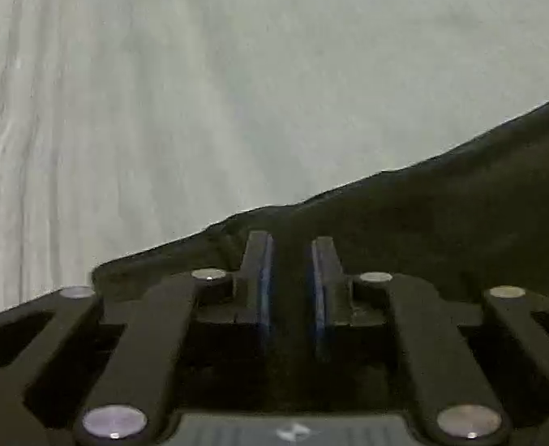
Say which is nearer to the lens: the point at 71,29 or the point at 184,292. point at 184,292
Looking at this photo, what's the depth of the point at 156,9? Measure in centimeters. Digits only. 44.6
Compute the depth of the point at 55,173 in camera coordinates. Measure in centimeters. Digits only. 30.8
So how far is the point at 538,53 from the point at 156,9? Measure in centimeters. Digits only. 29.7
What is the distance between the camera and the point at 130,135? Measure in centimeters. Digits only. 34.3
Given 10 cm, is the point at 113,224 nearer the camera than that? No.
